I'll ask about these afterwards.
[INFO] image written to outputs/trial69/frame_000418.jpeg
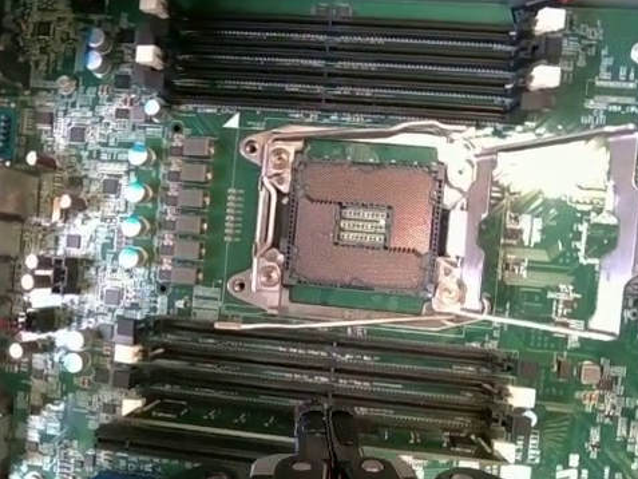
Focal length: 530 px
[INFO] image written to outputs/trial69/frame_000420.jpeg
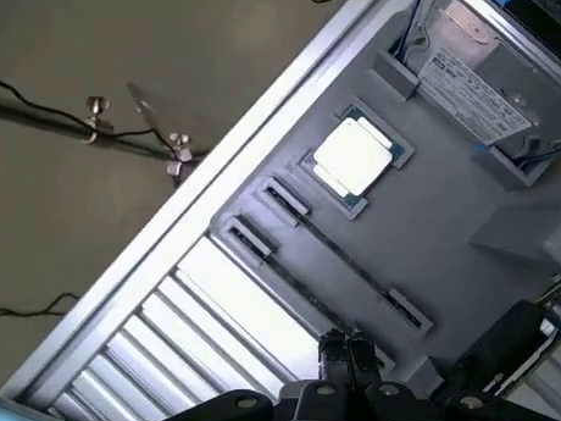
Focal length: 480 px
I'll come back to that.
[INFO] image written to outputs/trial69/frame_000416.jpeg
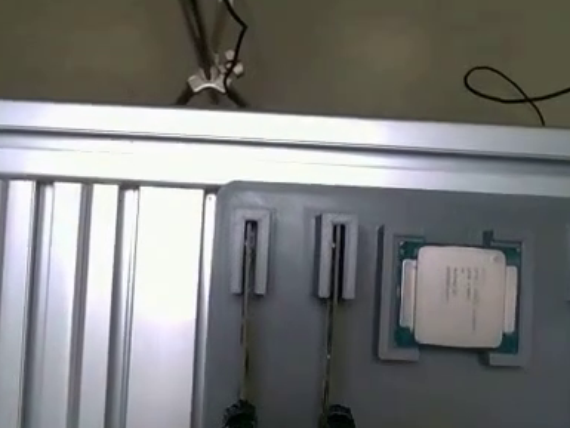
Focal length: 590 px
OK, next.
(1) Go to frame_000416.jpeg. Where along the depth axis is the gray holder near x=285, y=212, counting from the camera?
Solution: About 261 mm
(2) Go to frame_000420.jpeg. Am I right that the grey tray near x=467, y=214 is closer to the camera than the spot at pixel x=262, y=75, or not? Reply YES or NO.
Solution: YES
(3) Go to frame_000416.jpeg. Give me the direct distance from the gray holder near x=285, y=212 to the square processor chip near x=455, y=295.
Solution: About 81 mm
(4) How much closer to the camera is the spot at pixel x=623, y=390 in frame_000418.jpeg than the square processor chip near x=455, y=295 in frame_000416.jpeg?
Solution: 48 mm
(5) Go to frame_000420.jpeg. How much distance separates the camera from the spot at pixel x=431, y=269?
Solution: About 324 mm
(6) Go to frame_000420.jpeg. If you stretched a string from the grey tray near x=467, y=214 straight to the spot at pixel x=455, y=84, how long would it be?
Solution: About 101 mm
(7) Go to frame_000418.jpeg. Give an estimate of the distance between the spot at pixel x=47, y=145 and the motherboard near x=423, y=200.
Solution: About 158 mm
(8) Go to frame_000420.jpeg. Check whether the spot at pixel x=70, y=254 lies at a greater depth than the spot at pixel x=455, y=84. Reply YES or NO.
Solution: YES
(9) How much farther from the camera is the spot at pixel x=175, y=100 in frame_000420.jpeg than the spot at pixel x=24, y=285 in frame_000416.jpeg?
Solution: 990 mm
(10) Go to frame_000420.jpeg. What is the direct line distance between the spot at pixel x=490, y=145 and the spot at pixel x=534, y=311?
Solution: About 103 mm
